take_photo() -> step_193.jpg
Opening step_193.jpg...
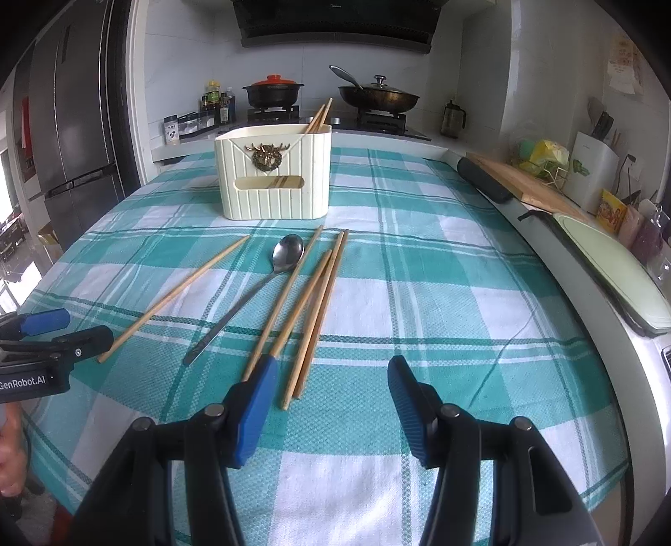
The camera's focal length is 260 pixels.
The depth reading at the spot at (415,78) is 97.6 cm.
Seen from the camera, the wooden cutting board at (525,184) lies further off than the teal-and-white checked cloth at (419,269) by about 12.4 cm.
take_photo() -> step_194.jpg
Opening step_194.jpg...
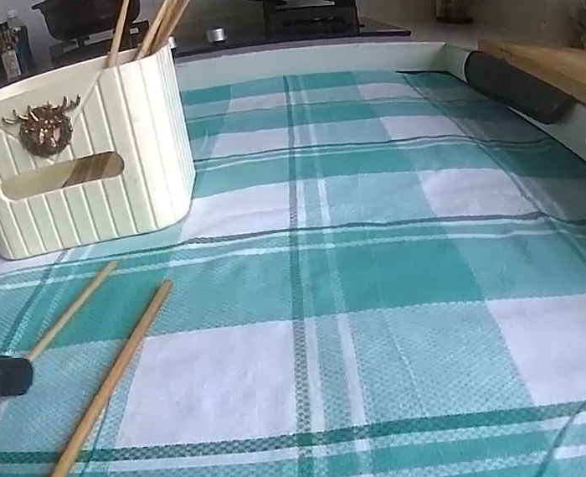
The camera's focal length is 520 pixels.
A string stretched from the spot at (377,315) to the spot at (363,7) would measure 120.2 cm.
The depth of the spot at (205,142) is 54.5 cm.
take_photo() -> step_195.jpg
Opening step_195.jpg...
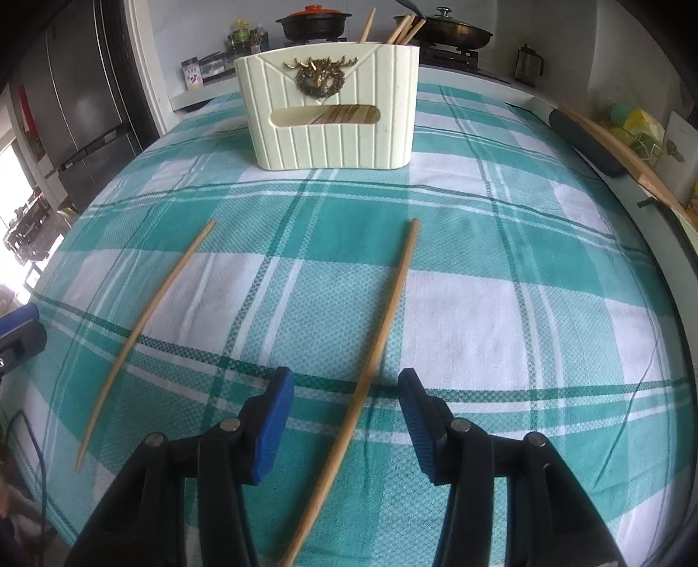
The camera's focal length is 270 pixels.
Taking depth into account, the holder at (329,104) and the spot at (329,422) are 23.0 cm apart.
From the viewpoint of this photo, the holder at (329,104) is 19.0 cm away.
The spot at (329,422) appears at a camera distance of 11.4 cm.
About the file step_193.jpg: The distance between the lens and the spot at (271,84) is 77.3 cm.
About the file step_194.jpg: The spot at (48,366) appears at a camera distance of 24.2 cm.
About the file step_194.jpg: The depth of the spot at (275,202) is 38.4 cm.
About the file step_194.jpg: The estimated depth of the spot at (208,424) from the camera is 20.0 cm.
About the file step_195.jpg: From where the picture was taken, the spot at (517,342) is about 13.3 cm away.
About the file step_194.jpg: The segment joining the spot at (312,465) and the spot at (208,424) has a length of 4.9 cm.
